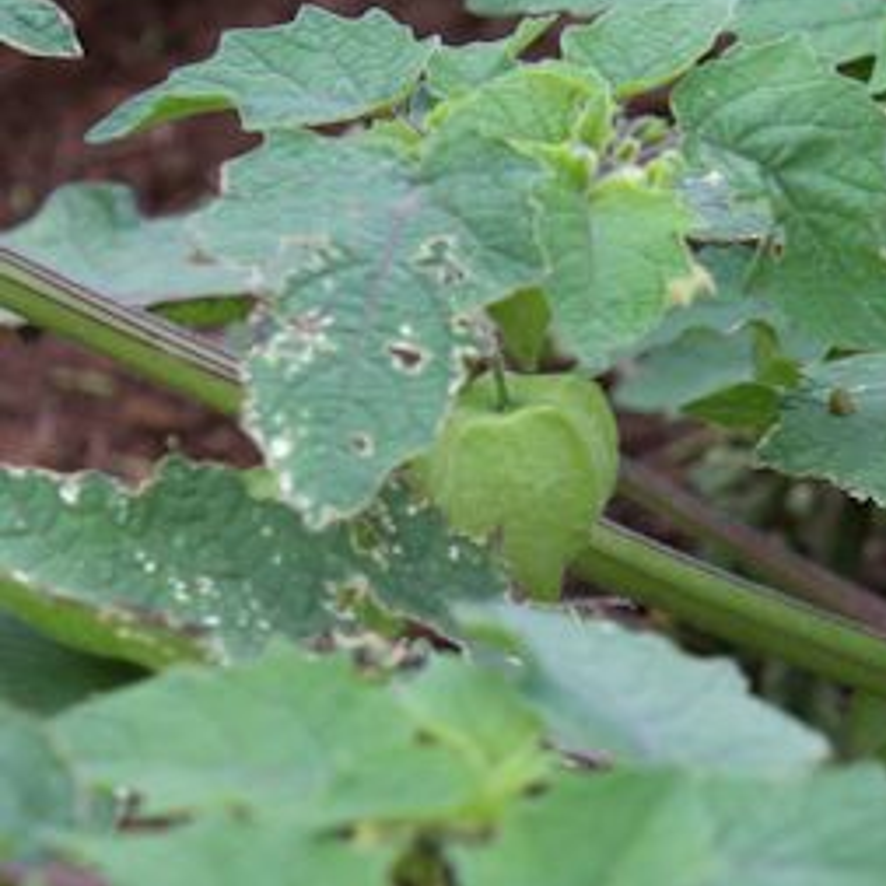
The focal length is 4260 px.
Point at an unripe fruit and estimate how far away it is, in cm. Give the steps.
Position in the image: (527, 471)
Endpoints: (520, 586), (534, 376)
Span in the image = sqrt((534 - 520)^2 + (586 - 376)^2) = 210 px
Physical span ≈ 2.6 cm
Distance = focal length * physical span / span in the image = 4260 * 2.6 / 210 = 52.7 cm
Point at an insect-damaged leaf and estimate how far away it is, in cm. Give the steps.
Position in the image: (365, 295)
Endpoints: (299, 506), (443, 134)
Span in the image = sqrt((443 - 299)^2 + (506 - 134)^2) = 399 px
Physical span ≈ 4.6 cm
Distance = focal length * physical span / span in the image = 4260 * 4.6 / 399 = 49.1 cm
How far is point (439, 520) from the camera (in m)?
0.514
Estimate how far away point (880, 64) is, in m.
0.581
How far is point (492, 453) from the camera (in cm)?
52.3
